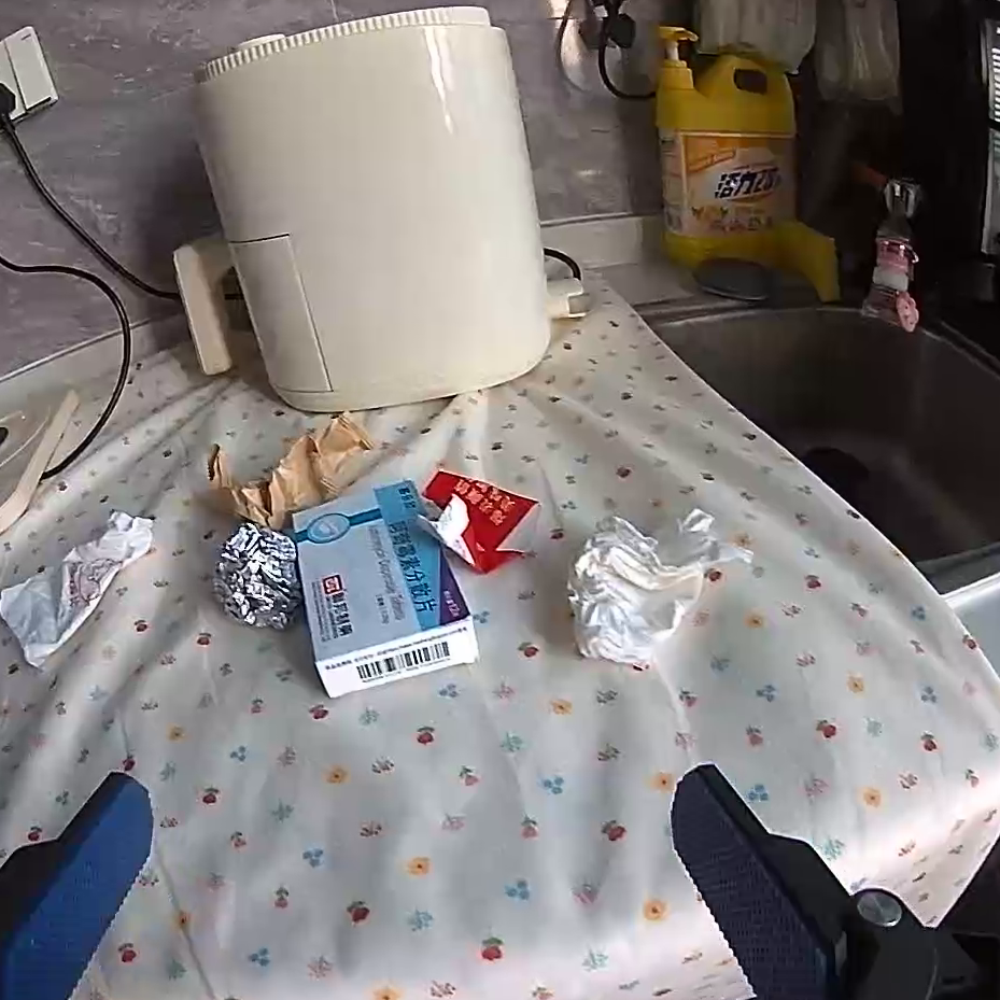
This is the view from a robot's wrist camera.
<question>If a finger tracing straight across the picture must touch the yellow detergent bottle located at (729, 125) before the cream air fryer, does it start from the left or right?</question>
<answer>right</answer>
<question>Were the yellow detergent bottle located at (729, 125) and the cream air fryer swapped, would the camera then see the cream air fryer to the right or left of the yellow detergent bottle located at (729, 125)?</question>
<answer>right</answer>
